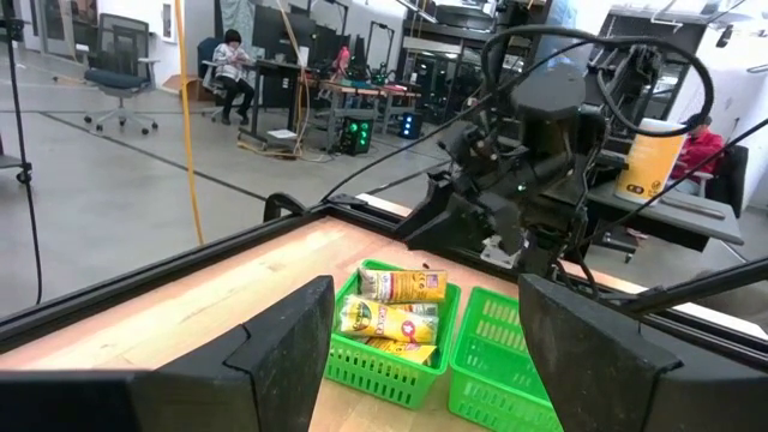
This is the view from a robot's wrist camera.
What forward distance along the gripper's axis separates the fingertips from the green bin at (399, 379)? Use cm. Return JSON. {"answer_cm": 15.6}
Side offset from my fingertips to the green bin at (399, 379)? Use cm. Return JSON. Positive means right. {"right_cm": -0.1}
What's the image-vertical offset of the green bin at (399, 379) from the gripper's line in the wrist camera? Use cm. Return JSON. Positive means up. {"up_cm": -17.5}
